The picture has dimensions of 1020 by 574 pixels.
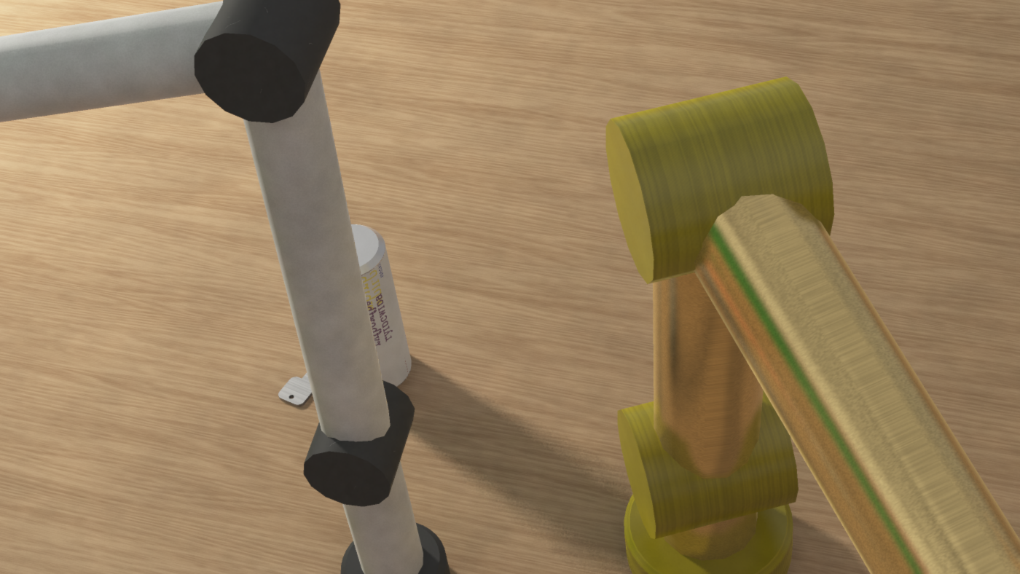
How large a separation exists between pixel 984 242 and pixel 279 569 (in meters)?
0.59

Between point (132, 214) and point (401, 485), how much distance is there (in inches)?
19.38

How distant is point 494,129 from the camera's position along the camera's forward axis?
1.46 m

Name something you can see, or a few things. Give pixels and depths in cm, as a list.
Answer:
- key (296, 391): 127.0 cm

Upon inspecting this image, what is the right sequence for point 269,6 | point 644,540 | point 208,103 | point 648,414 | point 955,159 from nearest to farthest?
point 269,6 → point 648,414 → point 644,540 → point 955,159 → point 208,103

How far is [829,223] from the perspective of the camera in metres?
0.83

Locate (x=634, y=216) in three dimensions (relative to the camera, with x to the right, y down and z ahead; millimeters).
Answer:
(62, -35, 836)

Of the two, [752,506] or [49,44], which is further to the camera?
[752,506]

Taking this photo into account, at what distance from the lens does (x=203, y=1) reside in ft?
5.33

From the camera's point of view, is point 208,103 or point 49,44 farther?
point 208,103

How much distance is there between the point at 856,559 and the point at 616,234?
35.1 centimetres

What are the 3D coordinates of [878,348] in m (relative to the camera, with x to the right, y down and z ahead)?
(0.169, 0.028, 0.778)

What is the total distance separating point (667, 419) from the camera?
99.3 centimetres

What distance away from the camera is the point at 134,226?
1418 millimetres

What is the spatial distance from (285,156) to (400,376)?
0.45 m

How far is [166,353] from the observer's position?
131.5cm

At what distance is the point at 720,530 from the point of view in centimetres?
107.0

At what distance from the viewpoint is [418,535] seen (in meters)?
1.10
